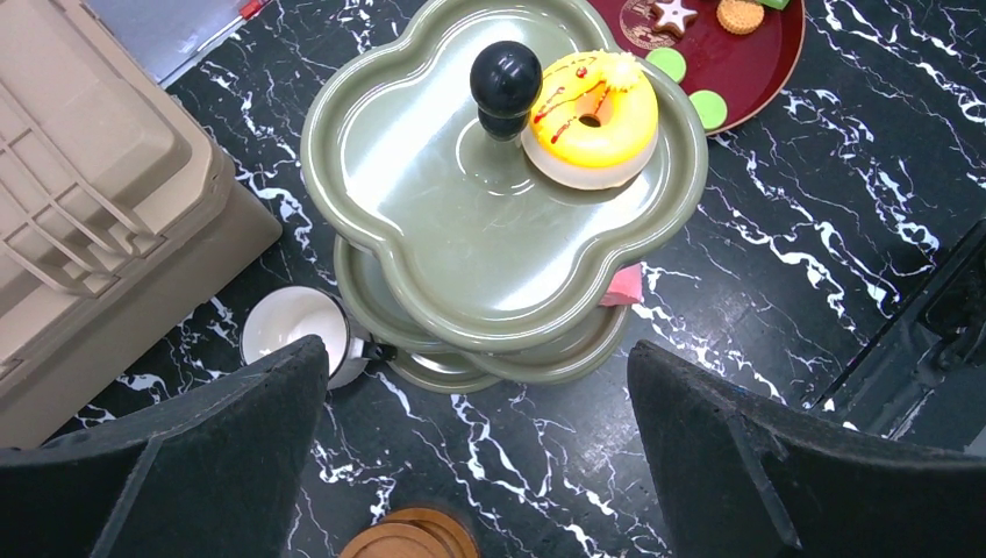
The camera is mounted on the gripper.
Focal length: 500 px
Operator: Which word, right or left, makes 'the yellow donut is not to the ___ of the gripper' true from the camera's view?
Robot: left
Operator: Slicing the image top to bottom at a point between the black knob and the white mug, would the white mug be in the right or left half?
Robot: left
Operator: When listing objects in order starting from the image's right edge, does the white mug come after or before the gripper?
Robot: after
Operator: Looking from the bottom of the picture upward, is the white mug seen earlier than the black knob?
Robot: yes
